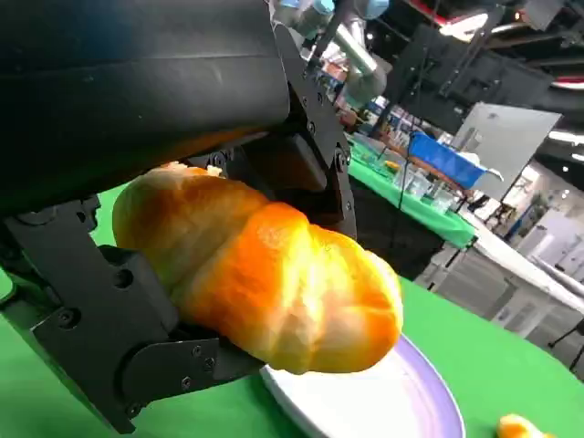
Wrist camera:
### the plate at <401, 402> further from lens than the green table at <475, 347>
no

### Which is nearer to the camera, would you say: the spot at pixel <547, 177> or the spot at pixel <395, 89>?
the spot at pixel <395, 89>

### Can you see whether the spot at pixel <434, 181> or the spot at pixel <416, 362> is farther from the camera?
the spot at pixel <434, 181>

